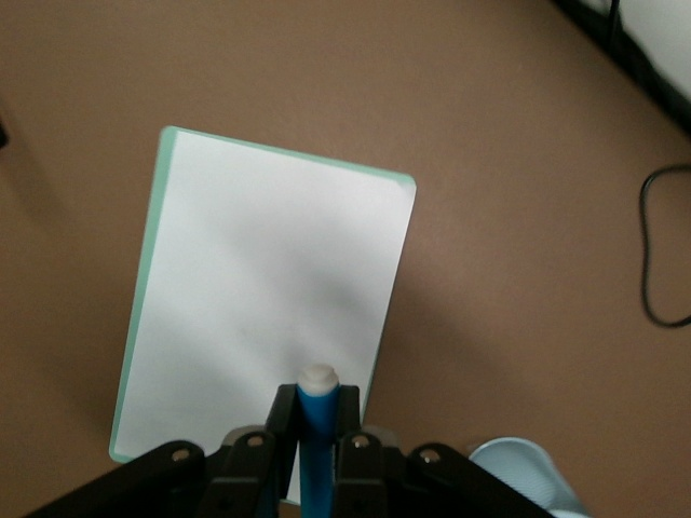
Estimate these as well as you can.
Measure pixel (x=611, y=56) to pixel (x=123, y=467), straight line. Answer in cm. A rough figure will do. Just the number. Answer: 42
Which one is closer to the lens, pixel (x=265, y=96) or pixel (x=328, y=405), in this image? Answer: pixel (x=328, y=405)
Check whether the camera can see a blue marker. Answer: Yes.
